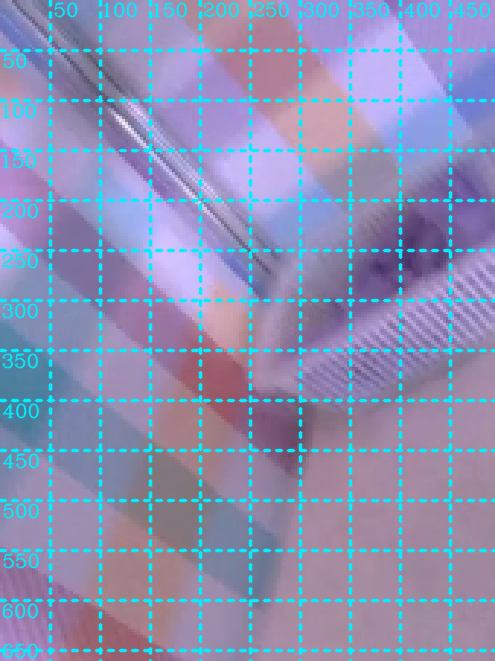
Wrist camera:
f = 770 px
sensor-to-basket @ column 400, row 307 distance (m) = 0.683
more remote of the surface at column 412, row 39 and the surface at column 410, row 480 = surface at column 412, row 39
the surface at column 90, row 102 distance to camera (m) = 0.897
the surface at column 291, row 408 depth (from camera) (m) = 0.909
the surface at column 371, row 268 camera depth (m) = 0.916
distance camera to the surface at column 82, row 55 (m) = 0.882
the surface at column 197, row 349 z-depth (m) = 0.835
